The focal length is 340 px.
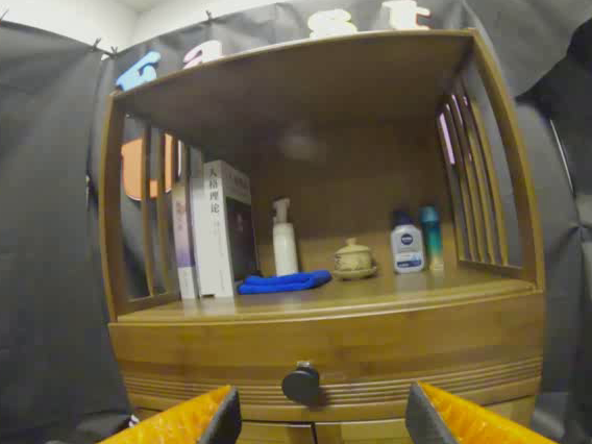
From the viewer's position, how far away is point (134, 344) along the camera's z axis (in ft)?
1.224

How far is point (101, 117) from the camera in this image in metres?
1.233

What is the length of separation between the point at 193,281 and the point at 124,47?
157.9cm

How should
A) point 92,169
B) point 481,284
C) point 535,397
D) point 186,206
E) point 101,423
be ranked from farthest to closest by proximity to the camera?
point 92,169
point 101,423
point 186,206
point 481,284
point 535,397

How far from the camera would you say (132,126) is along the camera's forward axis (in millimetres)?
1231

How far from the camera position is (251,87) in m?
0.495

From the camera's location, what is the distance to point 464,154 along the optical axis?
510 mm

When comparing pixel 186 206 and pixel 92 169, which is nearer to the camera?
pixel 186 206

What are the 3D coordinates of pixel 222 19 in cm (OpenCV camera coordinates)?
(-35.6, -106.9, 121.9)

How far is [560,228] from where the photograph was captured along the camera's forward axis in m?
0.749

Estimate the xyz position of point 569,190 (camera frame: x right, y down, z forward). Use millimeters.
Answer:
(802, -142, 748)

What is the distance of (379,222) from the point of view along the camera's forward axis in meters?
0.682

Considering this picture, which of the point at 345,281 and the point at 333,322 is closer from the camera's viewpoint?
the point at 333,322

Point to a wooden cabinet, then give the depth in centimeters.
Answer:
(328, 337), 32.4 centimeters

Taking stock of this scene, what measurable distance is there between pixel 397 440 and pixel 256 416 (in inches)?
6.61

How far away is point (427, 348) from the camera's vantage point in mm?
298

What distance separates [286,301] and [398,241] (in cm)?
30.8

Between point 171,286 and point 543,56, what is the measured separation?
1.200m
